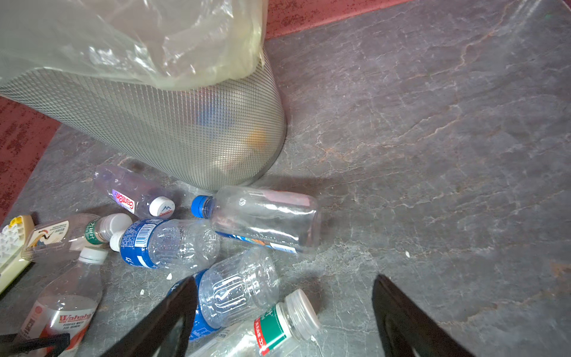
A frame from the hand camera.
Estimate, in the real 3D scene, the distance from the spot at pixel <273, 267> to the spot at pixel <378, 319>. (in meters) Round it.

0.18 metres.

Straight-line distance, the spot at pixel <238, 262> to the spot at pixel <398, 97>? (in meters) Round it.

0.32 metres.

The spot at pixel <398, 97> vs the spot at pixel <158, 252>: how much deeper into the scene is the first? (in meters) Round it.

0.06 metres.

